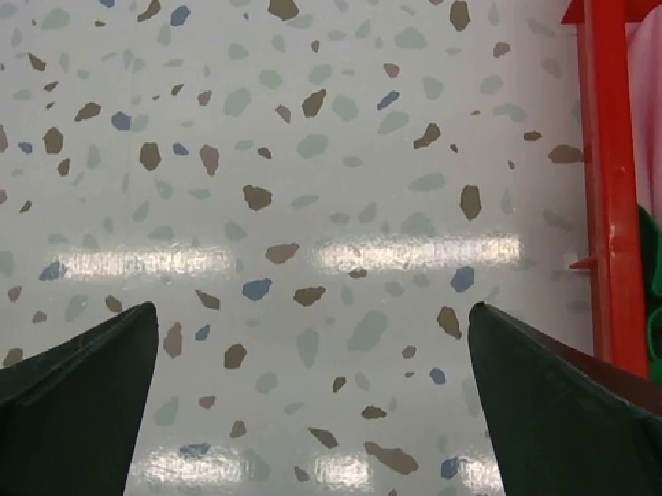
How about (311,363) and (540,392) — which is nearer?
(540,392)

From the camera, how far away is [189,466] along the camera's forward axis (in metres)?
0.31

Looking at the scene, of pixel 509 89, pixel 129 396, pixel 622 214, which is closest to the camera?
pixel 129 396

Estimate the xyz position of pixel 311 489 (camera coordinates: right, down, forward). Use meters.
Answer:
(-0.011, 0.136, 0.301)

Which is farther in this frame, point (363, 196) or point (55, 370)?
point (363, 196)

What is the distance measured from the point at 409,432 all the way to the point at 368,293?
8.1 centimetres

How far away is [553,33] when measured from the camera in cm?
32.9

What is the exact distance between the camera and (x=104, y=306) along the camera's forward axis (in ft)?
1.09

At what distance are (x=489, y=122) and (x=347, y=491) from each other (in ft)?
0.75

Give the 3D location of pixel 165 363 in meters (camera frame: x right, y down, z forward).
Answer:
(-0.100, 0.070, 0.322)

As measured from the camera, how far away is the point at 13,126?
1.183 feet

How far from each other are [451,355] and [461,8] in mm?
212

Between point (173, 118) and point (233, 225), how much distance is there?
8.4 cm

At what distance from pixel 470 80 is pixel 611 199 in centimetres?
13.2

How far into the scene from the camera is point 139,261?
13.18 inches

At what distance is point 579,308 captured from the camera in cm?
30.1

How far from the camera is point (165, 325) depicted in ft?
1.07

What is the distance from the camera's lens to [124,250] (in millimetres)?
337

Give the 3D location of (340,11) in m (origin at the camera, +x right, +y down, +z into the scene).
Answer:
(0.006, -0.152, 0.347)

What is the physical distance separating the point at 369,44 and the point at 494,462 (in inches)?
10.15

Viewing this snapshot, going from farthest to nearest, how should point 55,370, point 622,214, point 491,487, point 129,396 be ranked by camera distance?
point 491,487
point 622,214
point 129,396
point 55,370

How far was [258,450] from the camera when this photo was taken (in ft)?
1.01

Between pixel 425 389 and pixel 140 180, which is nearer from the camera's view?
pixel 425 389
